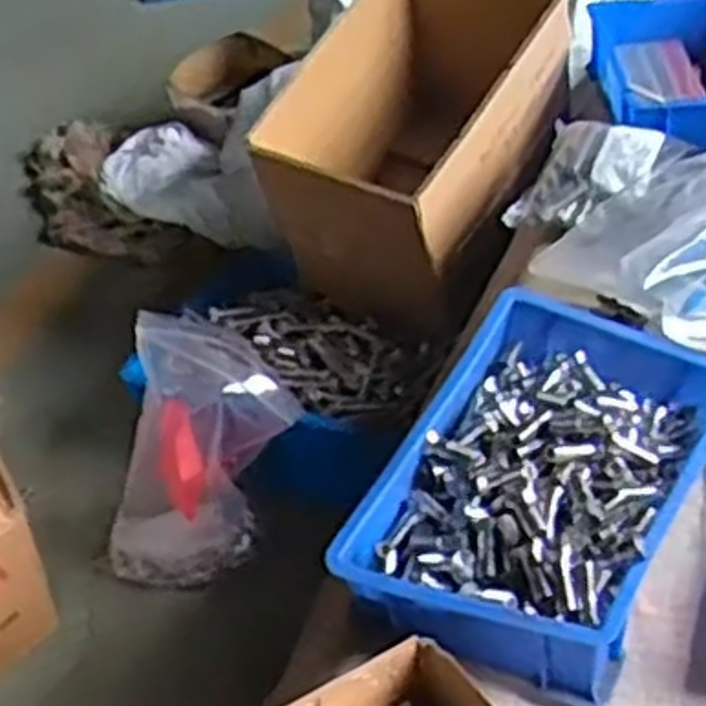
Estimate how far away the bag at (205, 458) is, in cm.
107.6
